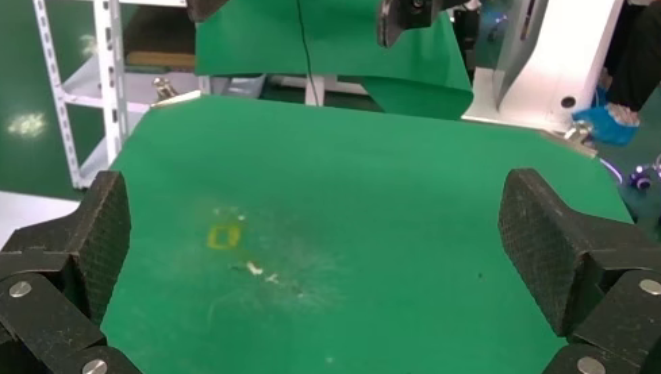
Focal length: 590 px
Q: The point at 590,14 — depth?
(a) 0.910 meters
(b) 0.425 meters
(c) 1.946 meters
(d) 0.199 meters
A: (c) 1.946 meters
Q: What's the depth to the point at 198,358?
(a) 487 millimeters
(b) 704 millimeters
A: (a) 487 millimeters
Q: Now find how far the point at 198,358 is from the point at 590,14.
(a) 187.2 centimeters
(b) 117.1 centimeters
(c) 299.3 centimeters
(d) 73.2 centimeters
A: (a) 187.2 centimeters
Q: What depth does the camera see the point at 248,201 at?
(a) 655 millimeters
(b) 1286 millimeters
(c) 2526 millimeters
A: (a) 655 millimeters
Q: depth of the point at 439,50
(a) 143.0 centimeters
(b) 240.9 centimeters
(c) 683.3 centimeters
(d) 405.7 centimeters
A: (a) 143.0 centimeters
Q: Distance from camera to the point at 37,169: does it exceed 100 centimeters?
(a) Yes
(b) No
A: (a) Yes
